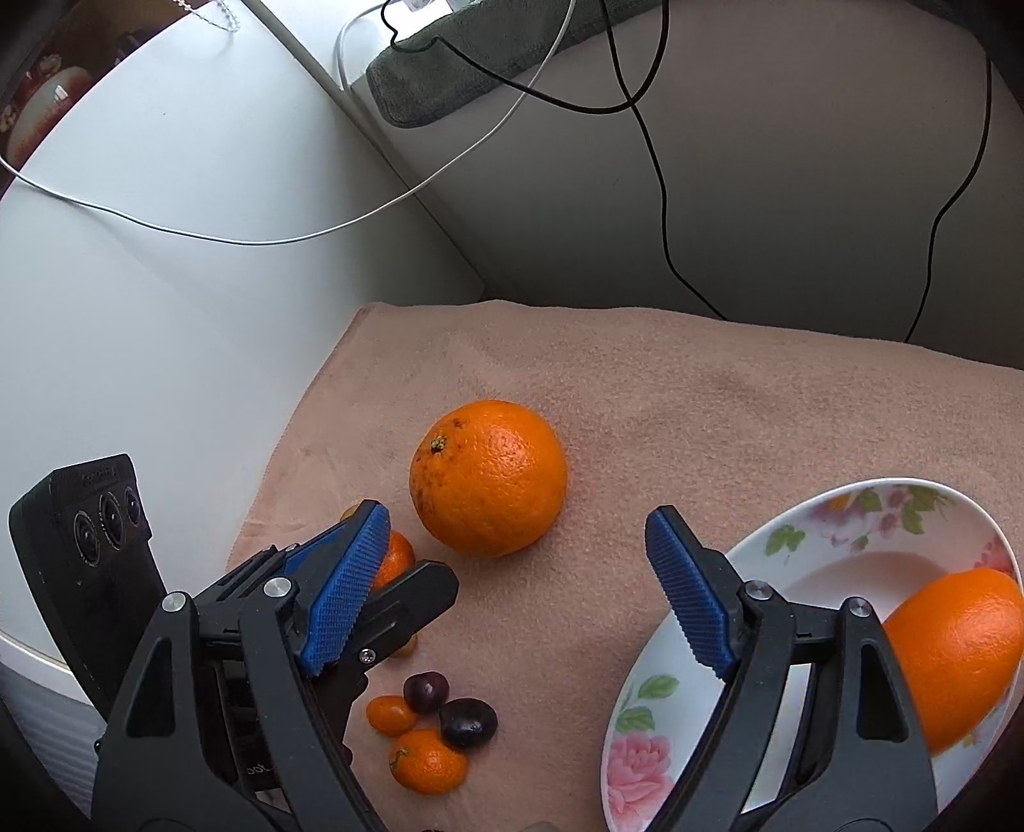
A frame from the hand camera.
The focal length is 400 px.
(1) Picture-wise, does getting the white floral plate at x=812, y=555 to the pink cloth at x=730, y=423 require moving it down or up?
Solution: Up
(2) From the camera's view, does the pink cloth at x=730, y=423 sit to the right or to the left of the large orange at x=488, y=475?
Solution: Right
(3) Is the large orange at x=488, y=475 too wide to be grasped by fingers that can open only to 0.03 m?
Solution: Yes
(4) Can you tell whether the white floral plate at x=812, y=555 is farther from the camera or closer to it than the pink cloth at x=730, y=423?
Solution: Closer
